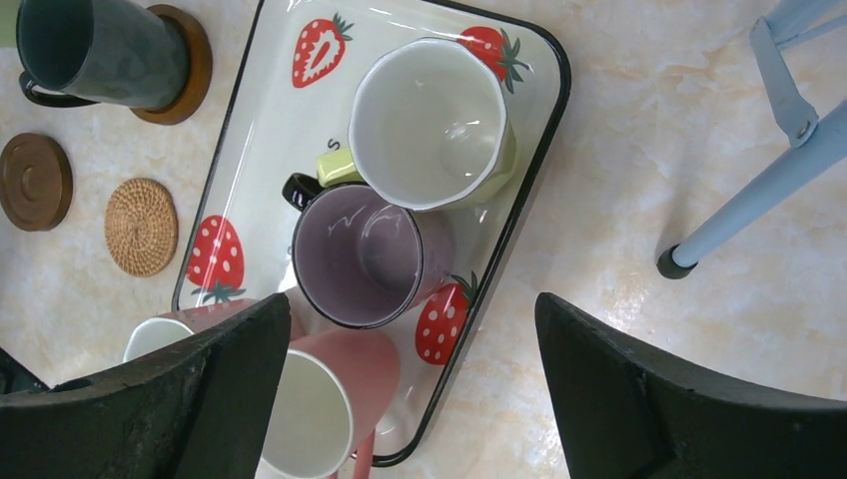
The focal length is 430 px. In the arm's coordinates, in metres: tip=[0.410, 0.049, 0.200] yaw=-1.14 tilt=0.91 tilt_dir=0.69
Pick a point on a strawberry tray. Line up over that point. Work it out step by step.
Strawberry tray: pixel (319, 40)
Going straight down, the gripper lands at: (490, 270)
Offset right in the picture ≈ -0.143 m
Offset up in the picture ≈ 0.186 m
Picture right, in the arm's axes = (cos(yaw), sin(yaw)) = (cos(-1.14), sin(-1.14)) = (0.418, -0.909)
Picture up, in the arm's axes = (-sin(yaw), cos(yaw)) = (0.909, 0.418)
Move = offset right * picture right + offset up * picture up = -0.143 * (0.418, -0.909) + 0.186 * (0.909, 0.418) = (0.109, 0.208) m
Target = tip + move = (0.410, 0.049) + (0.109, 0.208) = (0.519, 0.257) m
Length of the move = sqrt(0.109^2 + 0.208^2) = 0.235 m
Lined up already (within 0.02 m)? 0.235 >= 0.02, so no
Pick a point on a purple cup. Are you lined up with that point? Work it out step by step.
Purple cup: pixel (372, 248)
Going straight down, the gripper lands at: (490, 270)
Offset right in the picture ≈ -0.093 m
Offset up in the picture ≈ 0.013 m
Picture right, in the arm's axes = (cos(yaw), sin(yaw)) = (cos(-1.14), sin(-1.14)) = (0.418, -0.909)
Picture up, in the arm's axes = (-sin(yaw), cos(yaw)) = (0.909, 0.418)
Move = offset right * picture right + offset up * picture up = -0.093 * (0.418, -0.909) + 0.013 * (0.909, 0.418) = (-0.027, 0.090) m
Target = tip + move = (0.410, 0.049) + (-0.027, 0.090) = (0.383, 0.139) m
Length of the move = sqrt((-0.027)^2 + 0.090^2) = 0.094 m
Lined up (within 0.02 m)? 0.094 >= 0.02, so no
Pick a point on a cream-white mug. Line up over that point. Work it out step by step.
Cream-white mug: pixel (433, 145)
Going straight down, the gripper lands at: (490, 270)
Offset right in the picture ≈ -0.042 m
Offset up in the picture ≈ 0.092 m
Picture right, in the arm's axes = (cos(yaw), sin(yaw)) = (cos(-1.14), sin(-1.14)) = (0.418, -0.909)
Picture up, in the arm's axes = (-sin(yaw), cos(yaw)) = (0.909, 0.418)
Move = offset right * picture right + offset up * picture up = -0.042 * (0.418, -0.909) + 0.092 * (0.909, 0.418) = (0.066, 0.077) m
Target = tip + move = (0.410, 0.049) + (0.066, 0.077) = (0.476, 0.126) m
Length of the move = sqrt(0.066^2 + 0.077^2) = 0.101 m
Lined up already (within 0.02 m)? 0.101 >= 0.02, so no
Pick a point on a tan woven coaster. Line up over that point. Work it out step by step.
Tan woven coaster: pixel (142, 230)
Going straight down, the gripper lands at: (490, 270)
Offset right in the picture ≈ -0.351 m
Offset up in the picture ≈ 0.029 m
Picture right, in the arm's axes = (cos(yaw), sin(yaw)) = (cos(-1.14), sin(-1.14)) = (0.418, -0.909)
Picture up, in the arm's axes = (-sin(yaw), cos(yaw)) = (0.909, 0.418)
Move = offset right * picture right + offset up * picture up = -0.351 * (0.418, -0.909) + 0.029 * (0.909, 0.418) = (-0.120, 0.331) m
Target = tip + move = (0.410, 0.049) + (-0.120, 0.331) = (0.290, 0.380) m
Length of the move = sqrt((-0.120)^2 + 0.331^2) = 0.352 m
Lined up already (within 0.02 m)? 0.352 >= 0.02, so no
